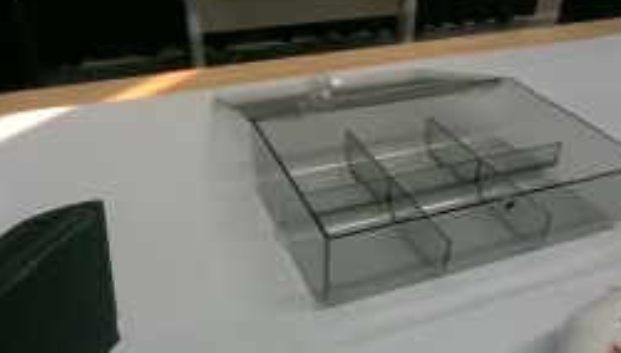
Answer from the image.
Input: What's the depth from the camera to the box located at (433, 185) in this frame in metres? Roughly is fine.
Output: About 0.31m from the camera.
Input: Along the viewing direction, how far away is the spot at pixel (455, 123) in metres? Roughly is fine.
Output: The camera is 0.37m from the spot at pixel (455, 123).
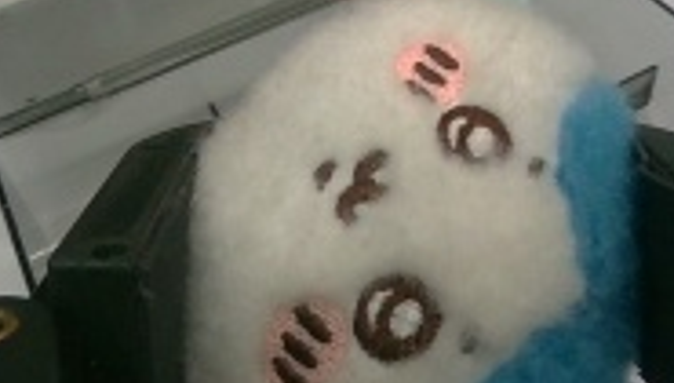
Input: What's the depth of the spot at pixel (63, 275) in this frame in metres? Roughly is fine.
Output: About 0.07m from the camera.
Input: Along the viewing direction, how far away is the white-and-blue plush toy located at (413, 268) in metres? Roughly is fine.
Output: The camera is 0.07m from the white-and-blue plush toy located at (413, 268).
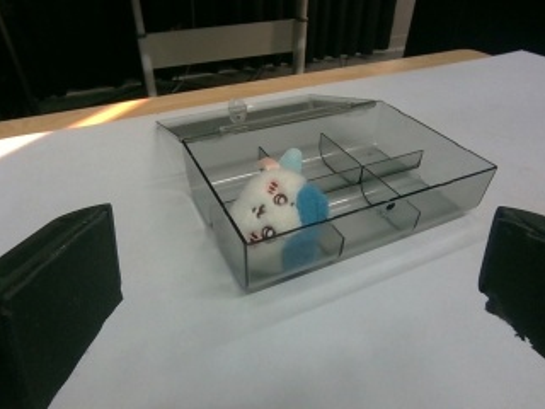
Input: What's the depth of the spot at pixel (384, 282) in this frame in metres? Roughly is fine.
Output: About 0.23m from the camera.
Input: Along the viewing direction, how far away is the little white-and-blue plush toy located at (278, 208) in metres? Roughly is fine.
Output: The camera is 0.22m from the little white-and-blue plush toy located at (278, 208).
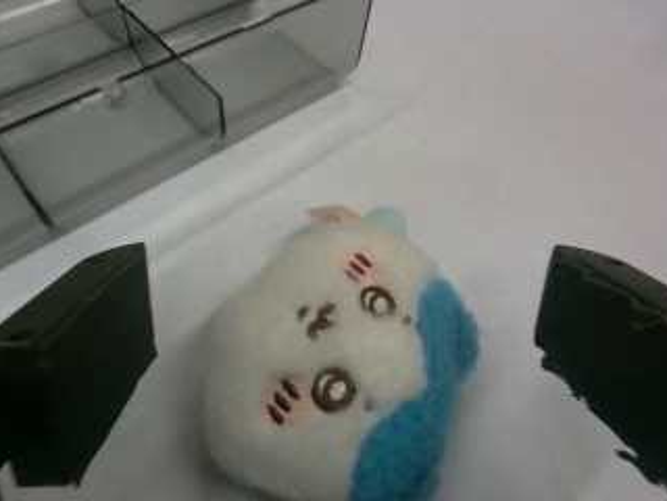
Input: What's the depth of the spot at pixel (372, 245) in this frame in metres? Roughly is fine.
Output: About 0.11m from the camera.
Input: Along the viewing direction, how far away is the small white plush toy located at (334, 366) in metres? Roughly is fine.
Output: The camera is 0.09m from the small white plush toy located at (334, 366).
